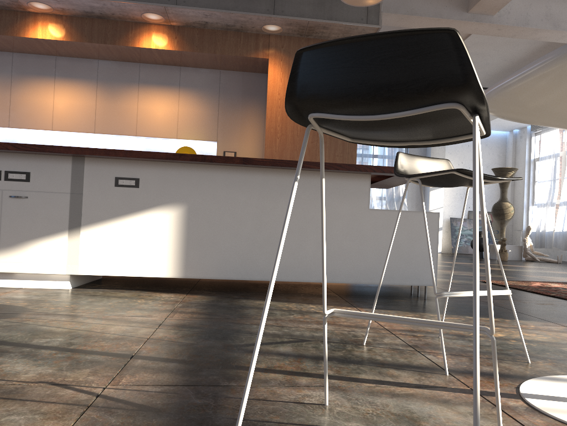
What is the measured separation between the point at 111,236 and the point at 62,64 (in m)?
3.57

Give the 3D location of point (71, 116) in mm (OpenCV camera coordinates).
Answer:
(-2799, -1288, 5883)

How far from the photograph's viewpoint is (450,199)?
15626 millimetres

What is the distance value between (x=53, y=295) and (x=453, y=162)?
14.3 m

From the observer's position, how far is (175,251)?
11.2 feet

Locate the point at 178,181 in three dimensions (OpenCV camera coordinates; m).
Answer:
(-0.88, -0.30, 3.43)

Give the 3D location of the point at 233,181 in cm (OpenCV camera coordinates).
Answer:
(-50, -30, 348)

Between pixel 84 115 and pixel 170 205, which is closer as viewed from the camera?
pixel 170 205

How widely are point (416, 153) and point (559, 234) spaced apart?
4813mm

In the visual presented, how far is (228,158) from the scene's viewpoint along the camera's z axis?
132 inches

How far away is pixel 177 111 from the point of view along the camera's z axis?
19.8 ft

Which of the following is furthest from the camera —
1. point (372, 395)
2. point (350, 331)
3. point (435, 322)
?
point (350, 331)

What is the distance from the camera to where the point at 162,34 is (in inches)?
216

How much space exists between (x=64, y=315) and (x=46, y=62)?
4.57 metres

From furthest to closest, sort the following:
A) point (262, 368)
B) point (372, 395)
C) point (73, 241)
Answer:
point (73, 241)
point (262, 368)
point (372, 395)

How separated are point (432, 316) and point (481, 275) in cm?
390

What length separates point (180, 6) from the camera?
5032 mm

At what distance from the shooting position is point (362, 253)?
11.8 feet

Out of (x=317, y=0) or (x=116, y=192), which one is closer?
(x=116, y=192)

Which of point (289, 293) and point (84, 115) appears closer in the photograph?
point (289, 293)

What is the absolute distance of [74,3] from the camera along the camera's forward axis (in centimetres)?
505

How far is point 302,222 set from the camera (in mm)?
3533

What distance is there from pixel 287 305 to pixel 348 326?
27.1 inches
